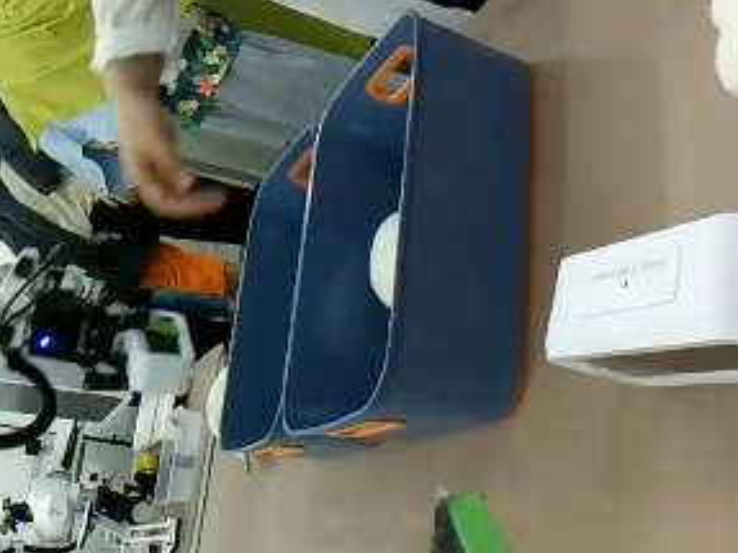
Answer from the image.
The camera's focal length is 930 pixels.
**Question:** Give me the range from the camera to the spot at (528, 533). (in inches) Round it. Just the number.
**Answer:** 21

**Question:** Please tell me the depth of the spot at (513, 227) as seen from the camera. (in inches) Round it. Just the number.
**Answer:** 23

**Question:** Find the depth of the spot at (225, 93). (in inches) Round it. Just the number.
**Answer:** 89

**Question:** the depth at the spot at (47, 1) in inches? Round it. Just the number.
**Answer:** 81

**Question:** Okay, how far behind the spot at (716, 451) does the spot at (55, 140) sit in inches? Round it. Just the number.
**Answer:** 77

